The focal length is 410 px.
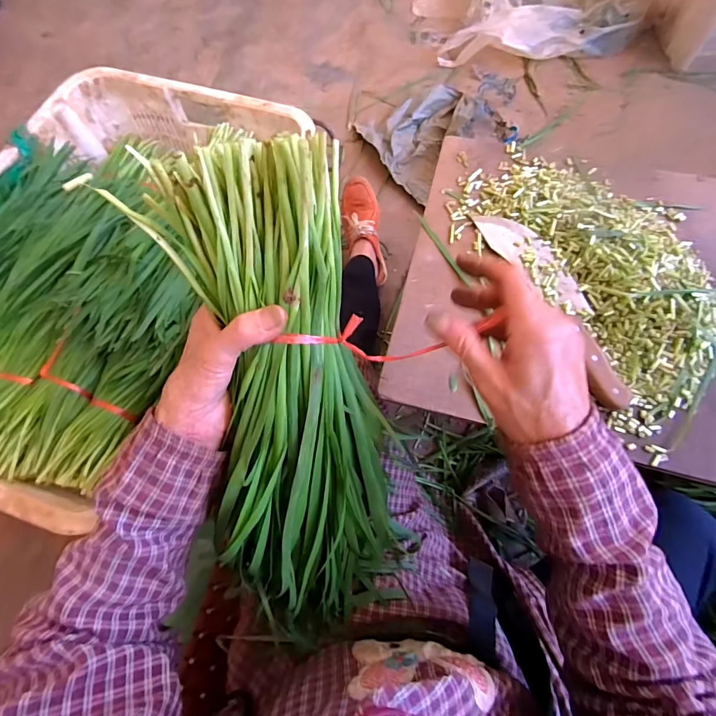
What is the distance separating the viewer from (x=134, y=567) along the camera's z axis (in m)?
0.299

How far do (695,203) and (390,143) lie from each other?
28.27 inches

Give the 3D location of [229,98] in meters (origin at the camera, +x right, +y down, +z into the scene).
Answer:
(-0.216, -0.437, 0.685)

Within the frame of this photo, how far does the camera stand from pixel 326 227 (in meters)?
0.246

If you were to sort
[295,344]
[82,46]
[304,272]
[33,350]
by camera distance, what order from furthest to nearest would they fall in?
1. [82,46]
2. [33,350]
3. [295,344]
4. [304,272]

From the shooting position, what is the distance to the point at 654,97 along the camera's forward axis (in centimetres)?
111.0

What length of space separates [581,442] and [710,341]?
365 millimetres

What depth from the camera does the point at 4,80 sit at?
3.905ft

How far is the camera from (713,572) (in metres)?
0.486

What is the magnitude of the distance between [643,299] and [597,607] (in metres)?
0.352

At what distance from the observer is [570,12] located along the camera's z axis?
1144mm

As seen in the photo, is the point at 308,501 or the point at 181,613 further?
the point at 181,613

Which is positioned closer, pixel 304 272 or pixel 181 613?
pixel 304 272

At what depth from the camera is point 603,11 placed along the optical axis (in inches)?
44.13

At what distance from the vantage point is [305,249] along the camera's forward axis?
240mm

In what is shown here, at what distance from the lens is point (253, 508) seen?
0.294m

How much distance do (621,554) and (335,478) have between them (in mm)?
194

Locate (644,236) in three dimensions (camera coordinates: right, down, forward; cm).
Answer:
(35.5, -15.0, 50.4)

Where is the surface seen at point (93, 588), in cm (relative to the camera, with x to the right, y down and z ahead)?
(-18.8, 16.4, 29.0)

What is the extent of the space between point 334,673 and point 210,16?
5.731 ft

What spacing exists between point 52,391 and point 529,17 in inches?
57.11

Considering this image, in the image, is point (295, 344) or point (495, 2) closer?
point (295, 344)

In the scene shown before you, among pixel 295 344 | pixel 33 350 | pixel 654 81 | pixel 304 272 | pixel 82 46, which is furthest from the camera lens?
pixel 82 46
